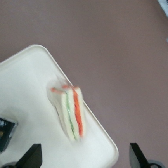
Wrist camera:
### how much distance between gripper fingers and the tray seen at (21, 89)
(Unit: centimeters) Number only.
29.6

